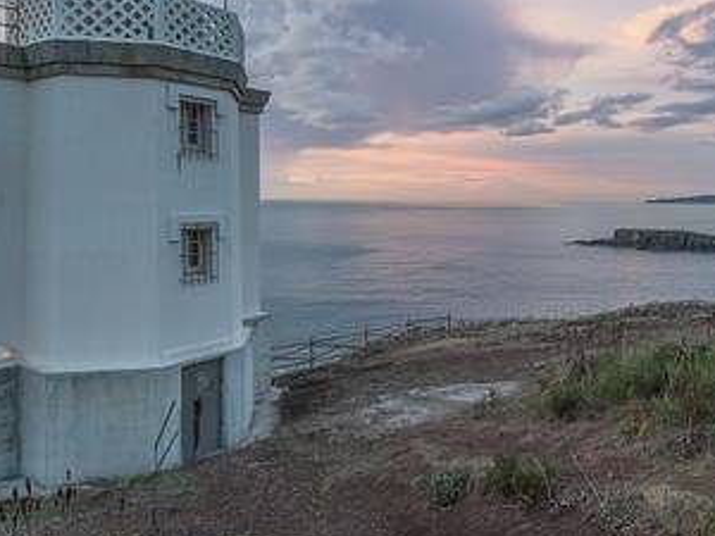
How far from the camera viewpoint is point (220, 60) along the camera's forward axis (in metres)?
13.5

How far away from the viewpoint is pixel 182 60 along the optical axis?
12.8 metres

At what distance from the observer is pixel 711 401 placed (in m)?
9.62

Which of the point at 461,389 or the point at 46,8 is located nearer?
the point at 46,8

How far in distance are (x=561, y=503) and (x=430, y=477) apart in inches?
103

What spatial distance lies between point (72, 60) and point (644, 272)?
70.6 m

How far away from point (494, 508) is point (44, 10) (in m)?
10.7

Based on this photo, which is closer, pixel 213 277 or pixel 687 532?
pixel 687 532

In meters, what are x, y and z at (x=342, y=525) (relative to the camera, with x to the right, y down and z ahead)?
(-0.13, 3.26, 9.52)

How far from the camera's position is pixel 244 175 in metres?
17.6

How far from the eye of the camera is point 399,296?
2267 inches

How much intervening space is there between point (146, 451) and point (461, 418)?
5663mm

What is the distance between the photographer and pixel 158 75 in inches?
500

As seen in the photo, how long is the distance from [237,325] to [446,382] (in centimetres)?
658

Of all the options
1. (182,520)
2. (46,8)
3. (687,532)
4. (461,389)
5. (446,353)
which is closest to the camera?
(687,532)

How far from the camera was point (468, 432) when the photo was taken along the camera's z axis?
494 inches

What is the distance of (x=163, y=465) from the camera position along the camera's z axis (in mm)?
13477

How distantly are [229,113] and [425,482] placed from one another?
803 cm

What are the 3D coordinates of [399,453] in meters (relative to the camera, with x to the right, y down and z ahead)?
(0.75, 3.03, 12.00)

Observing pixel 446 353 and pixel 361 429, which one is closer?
pixel 361 429

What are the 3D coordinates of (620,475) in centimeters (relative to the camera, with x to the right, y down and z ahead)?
(306, 240, 806)

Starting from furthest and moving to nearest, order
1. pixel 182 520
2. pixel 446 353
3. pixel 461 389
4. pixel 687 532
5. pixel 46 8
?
pixel 446 353 > pixel 461 389 > pixel 46 8 > pixel 182 520 > pixel 687 532

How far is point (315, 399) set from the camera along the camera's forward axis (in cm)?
1941
